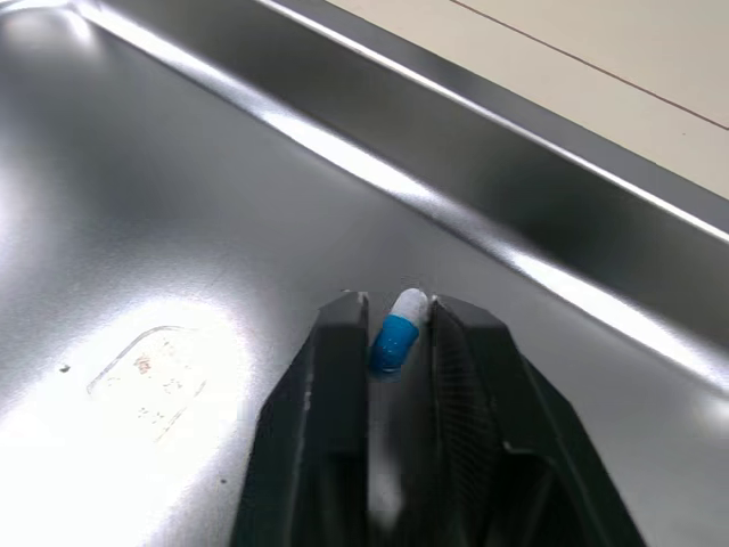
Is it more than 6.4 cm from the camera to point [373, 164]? yes
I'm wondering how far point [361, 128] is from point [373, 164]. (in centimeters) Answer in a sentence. I get 1.0 cm.
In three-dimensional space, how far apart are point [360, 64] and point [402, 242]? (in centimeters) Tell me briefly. Around 4.8 cm, point to point.
